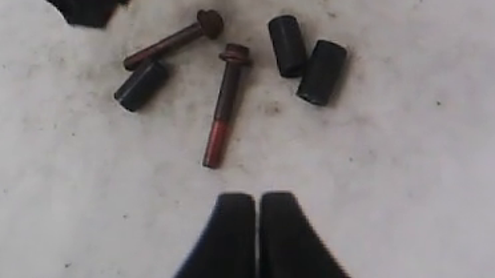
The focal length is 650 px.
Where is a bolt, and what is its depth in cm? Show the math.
Position in the image: (236, 55)
Edge pixels: (218, 166), (237, 44)
Span in the image = sqrt((237 - 218)^2 + (166 - 44)^2) = 123 px
Physical span: about 7.2 cm
Distance = focal length * physical span / span in the image = 650 * 7.2 / 123 = 38.0 cm
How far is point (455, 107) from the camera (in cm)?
32.9
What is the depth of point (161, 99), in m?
0.41
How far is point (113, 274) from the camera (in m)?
0.38
